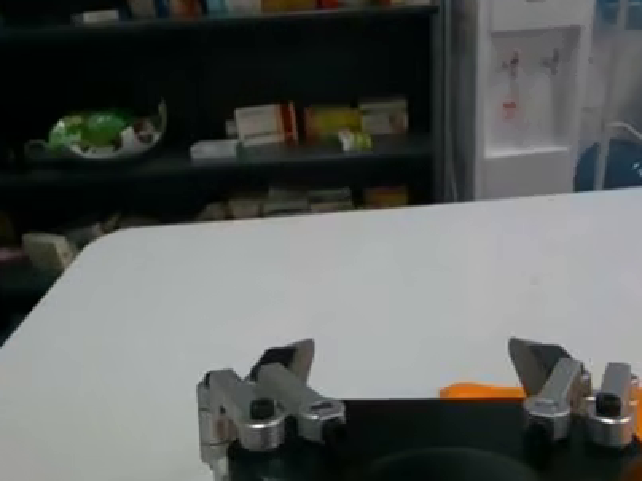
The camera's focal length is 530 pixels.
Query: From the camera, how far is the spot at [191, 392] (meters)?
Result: 0.289 m.
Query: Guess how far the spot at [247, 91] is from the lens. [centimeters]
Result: 166.3 cm.
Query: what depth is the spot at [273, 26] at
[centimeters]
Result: 155.9 cm.
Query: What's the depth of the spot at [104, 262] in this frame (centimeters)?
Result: 42.2 cm.
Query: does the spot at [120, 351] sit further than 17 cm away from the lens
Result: Yes.
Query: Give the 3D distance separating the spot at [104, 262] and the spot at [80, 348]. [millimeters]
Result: 100 mm.
